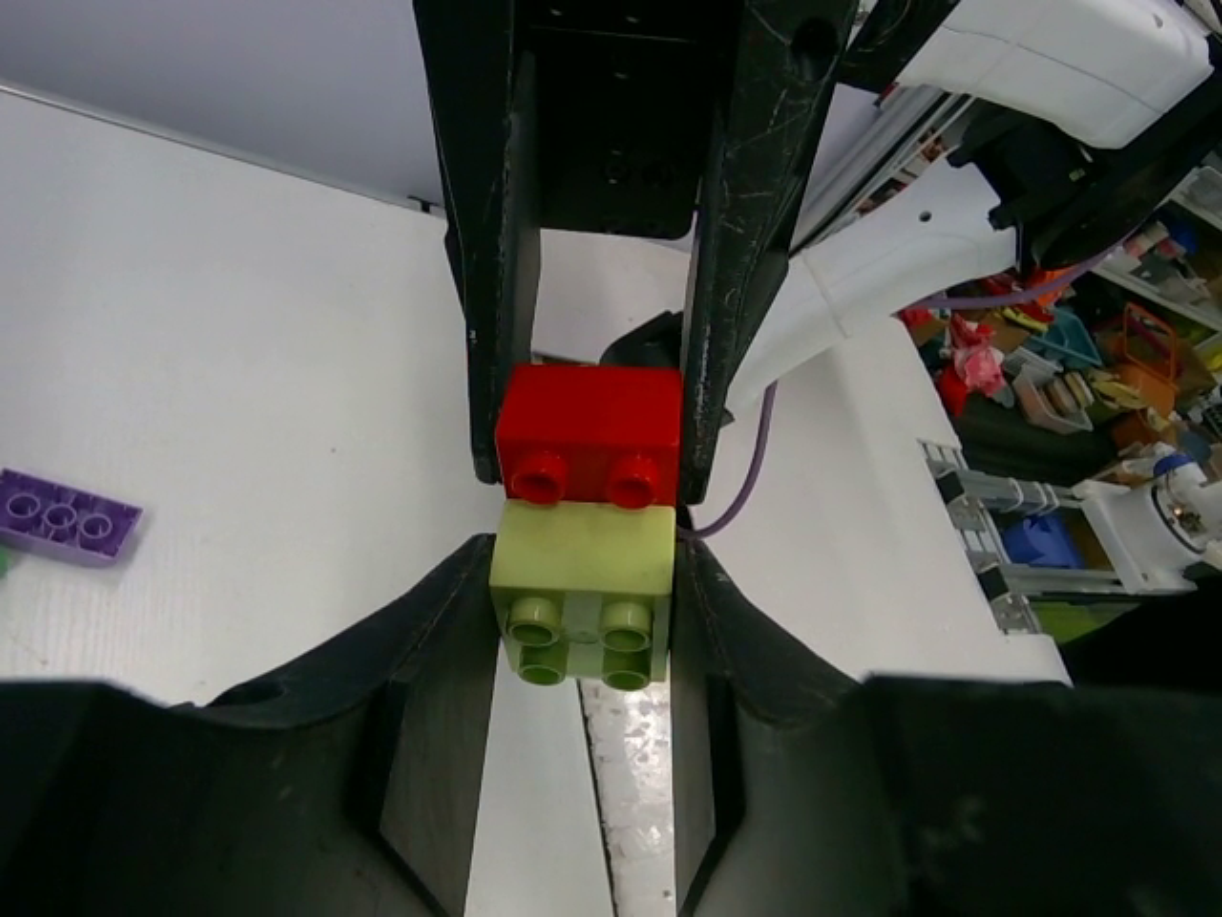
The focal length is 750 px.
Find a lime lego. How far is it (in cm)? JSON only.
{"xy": [583, 602], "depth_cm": 12.7}
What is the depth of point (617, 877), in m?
0.438
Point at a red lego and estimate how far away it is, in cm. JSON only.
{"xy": [589, 436], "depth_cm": 12.6}
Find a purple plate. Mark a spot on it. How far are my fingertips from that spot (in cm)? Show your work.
Where the fingertips would meet: at (576, 555), depth ≈ 14.9 cm
Purple plate: at (67, 516), depth ≈ 37.0 cm
Ahead = object depth - fingertip depth = 37.0 - 14.9 = 22.1 cm
Right of the fingertips ≈ -26.4 cm
Down from the fingertips ≈ 0.6 cm
Distance = √(ahead² + right² + down²) = √(22.1² + (-26.4)² + 0.6²) = 34.4 cm
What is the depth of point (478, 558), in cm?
13.0
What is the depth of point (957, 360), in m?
2.658
